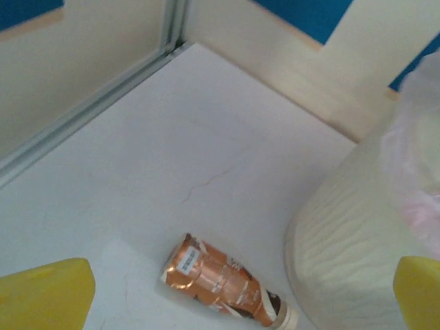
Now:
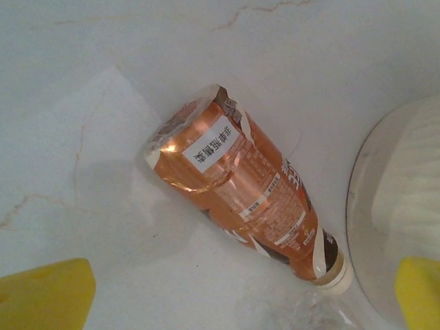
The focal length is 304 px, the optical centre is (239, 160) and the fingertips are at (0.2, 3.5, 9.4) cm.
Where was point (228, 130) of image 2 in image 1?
[193, 251]
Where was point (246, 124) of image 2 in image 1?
[203, 246]
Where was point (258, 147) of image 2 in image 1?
[211, 255]
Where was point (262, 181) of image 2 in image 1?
[217, 270]
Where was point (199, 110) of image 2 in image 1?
[179, 247]
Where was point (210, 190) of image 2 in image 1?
[193, 282]
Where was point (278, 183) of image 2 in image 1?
[226, 269]
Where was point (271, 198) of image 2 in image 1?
[224, 277]
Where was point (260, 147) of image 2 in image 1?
[212, 254]
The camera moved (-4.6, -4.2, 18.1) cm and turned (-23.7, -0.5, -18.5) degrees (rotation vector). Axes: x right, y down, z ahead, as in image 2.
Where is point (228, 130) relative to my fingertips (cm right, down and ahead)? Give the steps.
Match in image 1: (193, 251)
Lens distortion: small
Corrected for the turn = (193, 251) rotated by (23.7, 0.5, 18.5) degrees = (191, 106)
Disparity in x = 191 - 228 = -37 px
Pixels from centre = 191 - 239 = -48 px
Depth = (focal length * move right - pixels from centre * move ahead) / disparity = (304 * (-4.6) - (-48) * 18.1) / (-37) = (-1398.4 - (-868.8)) / (-37) = -529.6 / (-37) = 14.3 cm
Right of the camera = (x - centre x) * depth / focal length = (228 - 239) * 14.3 / 304 = -0.5 cm
Down from the camera = (y - centre y) * depth / focal length = (130 - 160) * 14.3 / 304 = -1.4 cm
From the fingertips = (right, down, depth) - fingertips = (-0.5, -1.4, 14.3) - (0.2, 3.5, 9.4) = (-0.7, -4.9, 4.9) cm
Would closing now pinch that exact spot? no
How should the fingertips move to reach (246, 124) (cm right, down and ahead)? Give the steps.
Match in image 1: (203, 246)
Lens distortion: small
Corrected for the turn = (203, 246) rotated by (23.7, 0.5, 18.5) degrees = (202, 105)
Disparity in x = 202 - 246 = -44 px
Pixels from centre = 202 - 239 = -37 px
Depth = (focal length * move right - pixels from centre * move ahead) / disparity = (304 * (-4.6) - (-37) * 18.1) / (-44) = (-1398.4 - (-669.7)) / (-44) = -728.7 / (-44) = 16.6 cm
Right of the camera = (x - centre x) * depth / focal length = (246 - 239) * 16.6 / 304 = 0.4 cm
Down from the camera = (y - centre y) * depth / focal length = (124 - 160) * 16.6 / 304 = -2.0 cm
From the fingertips = (right, down, depth) - fingertips = (0.4, -2.0, 16.6) - (0.2, 3.5, 9.4) = (0.2, -5.5, 7.2) cm
Would closing now pinch that exact spot? no
